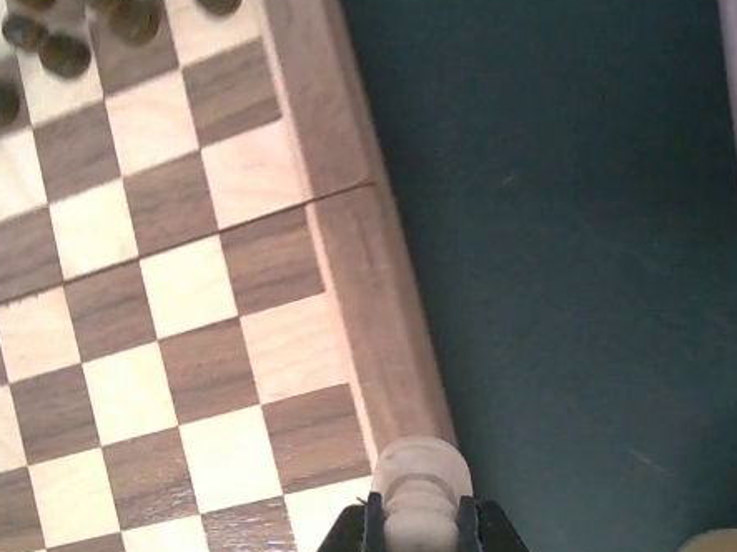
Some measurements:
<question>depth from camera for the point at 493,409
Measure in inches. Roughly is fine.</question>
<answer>approx. 9 inches</answer>
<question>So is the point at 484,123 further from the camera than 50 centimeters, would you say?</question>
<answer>no</answer>
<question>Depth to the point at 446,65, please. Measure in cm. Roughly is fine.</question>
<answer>approx. 23 centimeters</answer>
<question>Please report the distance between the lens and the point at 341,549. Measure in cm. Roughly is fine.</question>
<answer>approx. 7 centimeters</answer>
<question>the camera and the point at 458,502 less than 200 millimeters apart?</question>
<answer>yes</answer>
